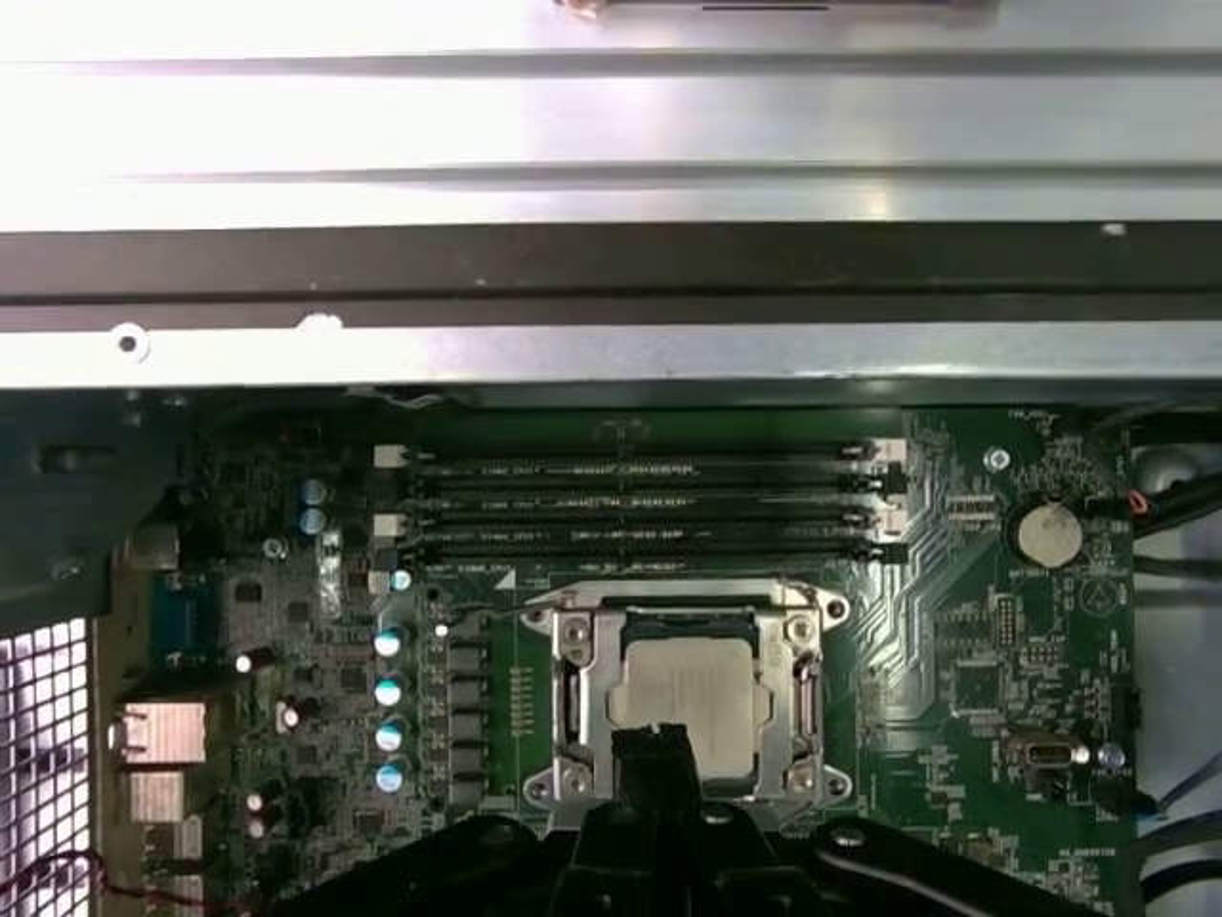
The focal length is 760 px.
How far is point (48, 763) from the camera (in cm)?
18.6
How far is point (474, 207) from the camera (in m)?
0.26
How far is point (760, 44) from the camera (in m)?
0.26
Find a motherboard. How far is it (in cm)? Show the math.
Position in the image: (417, 606)
Edges: (149, 646), (1130, 661)
Size in pixels = sqrt((1130 - 149)**2 + (661 - 646)**2) = 981 px
Physical size ~ 30.5 cm
Distance = focal length * physical size / size in pixels = 760 * 30.5 / 981 = 23.6 cm
